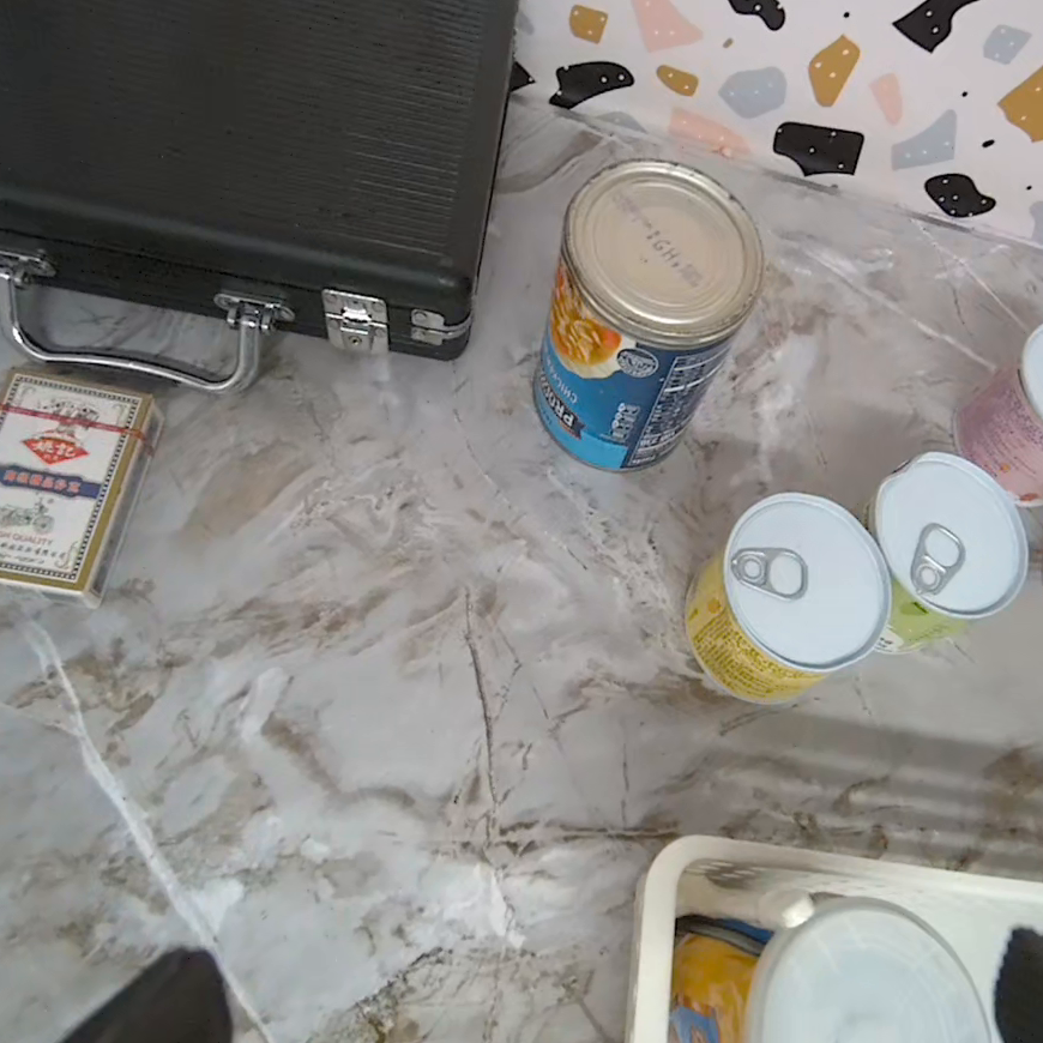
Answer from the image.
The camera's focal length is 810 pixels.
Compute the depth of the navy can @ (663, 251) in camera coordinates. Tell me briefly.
328 millimeters from the camera.
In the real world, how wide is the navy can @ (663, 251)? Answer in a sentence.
That'd be about 76 millimeters.
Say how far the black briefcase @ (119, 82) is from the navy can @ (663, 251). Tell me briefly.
Looks like 256 millimeters.
